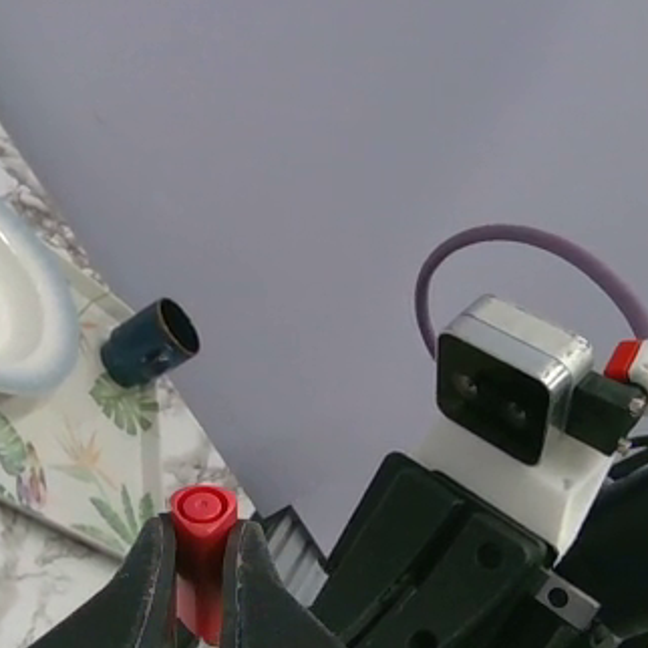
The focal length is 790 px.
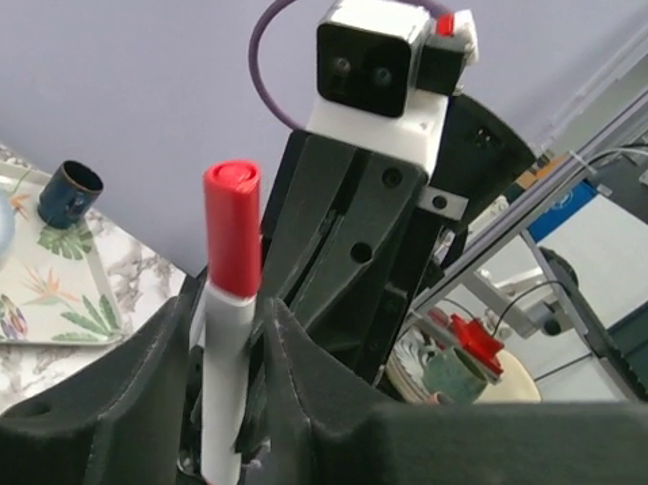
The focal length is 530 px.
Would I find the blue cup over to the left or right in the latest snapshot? Left
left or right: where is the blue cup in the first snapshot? Left
